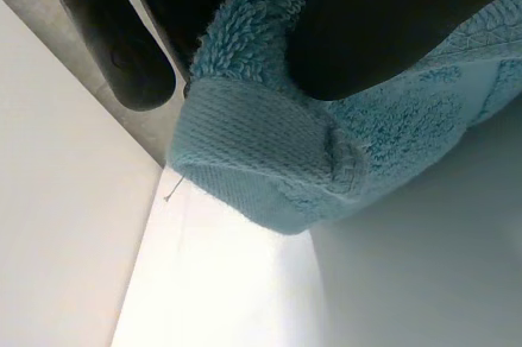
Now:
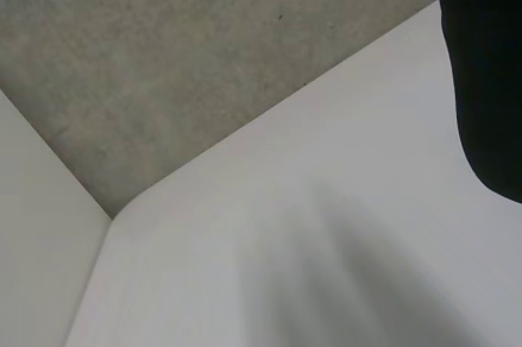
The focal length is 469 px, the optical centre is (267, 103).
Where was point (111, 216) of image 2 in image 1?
[161, 165]
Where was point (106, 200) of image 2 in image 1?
[155, 149]
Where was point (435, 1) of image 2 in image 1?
out of view
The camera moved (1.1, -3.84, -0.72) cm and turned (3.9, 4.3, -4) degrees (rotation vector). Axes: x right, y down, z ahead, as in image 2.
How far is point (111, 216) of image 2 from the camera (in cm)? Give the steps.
In image 1: (161, 165)
Lens distortion: small
Corrected for the turn = (161, 165) rotated by (-3.9, -4.3, 4) degrees = (117, 190)
Disparity in y = 190 - 216 = -26 px
Pixels from centre = 190 - 103 = 87 px
Depth = (focal length * move down - pixels from centre * move ahead) / disparity = (469 * (-3.84) - 87 * (-0.72)) / (-26) = (-1800.96 - (-62.64)) / (-26) = -1738.32 / (-26) = 66.9 cm
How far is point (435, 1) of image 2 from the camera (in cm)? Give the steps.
In image 1: out of view, so can't triangulate
Depth by eye ~ 65.0 cm
